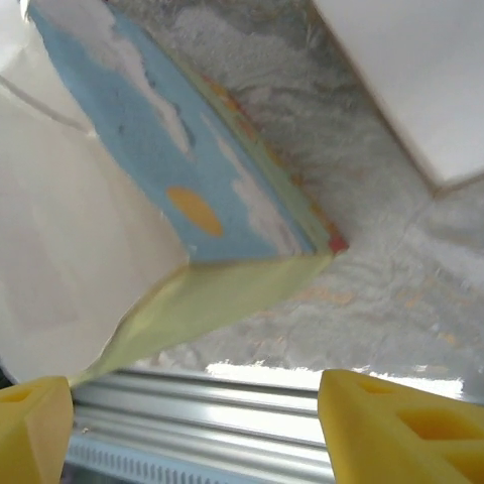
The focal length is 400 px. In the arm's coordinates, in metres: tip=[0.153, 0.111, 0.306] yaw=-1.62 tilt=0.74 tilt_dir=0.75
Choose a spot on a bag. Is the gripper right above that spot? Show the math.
Bag: at (126, 160)
Spot straight below the gripper: (379, 292)
Offset right in the image ≈ -0.047 m
Offset up in the image ≈ 0.069 m
Image right, in the arm's axes = (cos(yaw), sin(yaw)) = (cos(-1.62), sin(-1.62)) = (-0.049, -0.999)
Image up, in the arm's axes = (-sin(yaw), cos(yaw)) = (0.999, -0.049)
Move = offset right · image right + offset up · image up = -0.047 · (-0.049, -0.999) + 0.069 · (0.999, -0.049) = (0.071, 0.044) m
New position = tip + move = (0.153, 0.111) + (0.071, 0.044) = (0.224, 0.155) m
Distance to move = √(0.071² + 0.044²) = 0.084 m
Lined up (within 0.02 m)? 0.084 ≥ 0.02, so no
